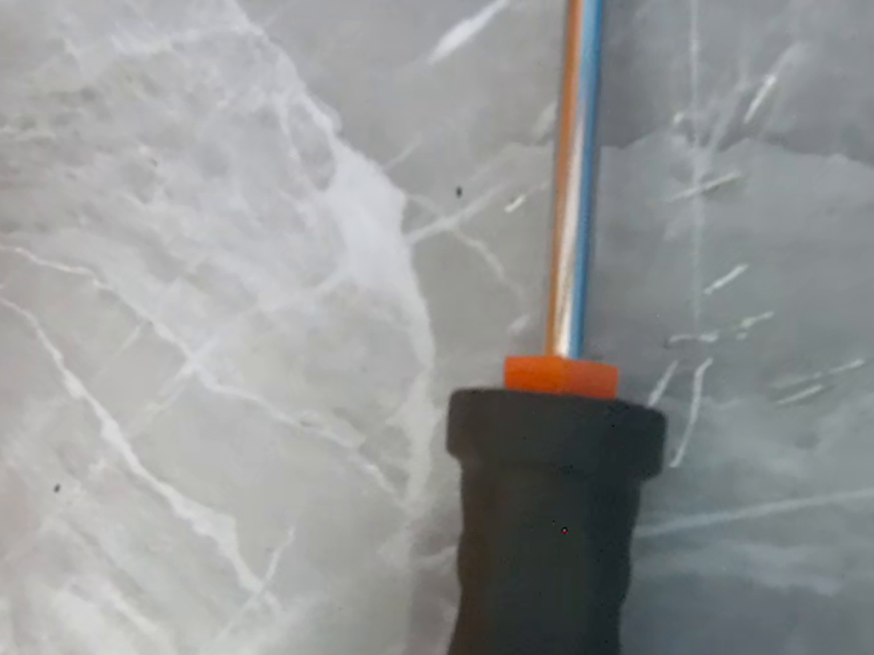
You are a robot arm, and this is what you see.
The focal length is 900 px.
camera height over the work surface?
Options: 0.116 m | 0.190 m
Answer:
0.116 m
